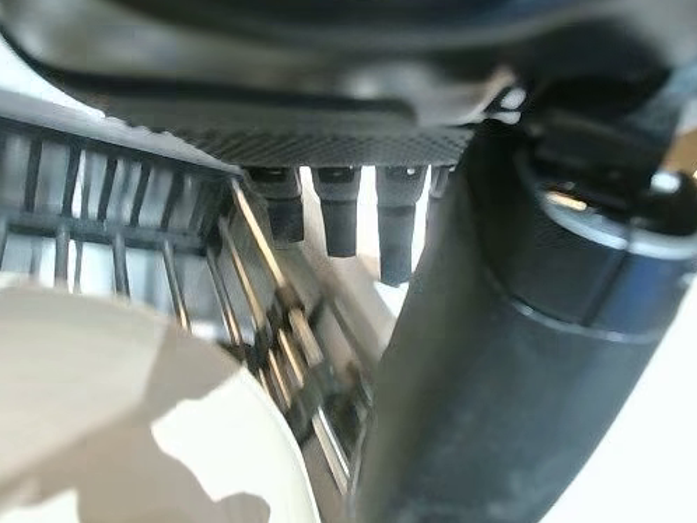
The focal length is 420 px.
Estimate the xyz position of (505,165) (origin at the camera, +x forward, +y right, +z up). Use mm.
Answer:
(53, 20, 12)

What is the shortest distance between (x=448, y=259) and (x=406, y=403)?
29 mm

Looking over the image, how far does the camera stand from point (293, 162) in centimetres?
8.2

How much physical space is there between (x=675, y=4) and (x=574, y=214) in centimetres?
2.3

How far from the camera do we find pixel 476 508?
74mm

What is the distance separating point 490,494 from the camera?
0.07 meters

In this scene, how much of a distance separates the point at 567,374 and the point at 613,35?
0.04m

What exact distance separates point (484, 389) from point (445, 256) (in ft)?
0.07

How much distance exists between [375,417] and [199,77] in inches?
2.61

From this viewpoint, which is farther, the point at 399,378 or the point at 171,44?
the point at 399,378

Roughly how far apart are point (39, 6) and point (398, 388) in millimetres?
70

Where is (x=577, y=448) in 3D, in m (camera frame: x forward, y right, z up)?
(0.064, 0.036, -0.030)

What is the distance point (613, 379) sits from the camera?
57 mm

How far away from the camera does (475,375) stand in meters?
0.06

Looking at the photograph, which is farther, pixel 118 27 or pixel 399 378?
pixel 399 378

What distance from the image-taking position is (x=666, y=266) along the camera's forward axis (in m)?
0.05

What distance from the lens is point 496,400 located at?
6.1 centimetres

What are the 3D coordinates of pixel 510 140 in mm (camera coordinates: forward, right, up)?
(54, 21, 15)

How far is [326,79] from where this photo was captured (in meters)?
0.05

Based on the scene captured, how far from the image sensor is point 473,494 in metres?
0.07

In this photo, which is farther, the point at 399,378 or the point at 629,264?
the point at 399,378
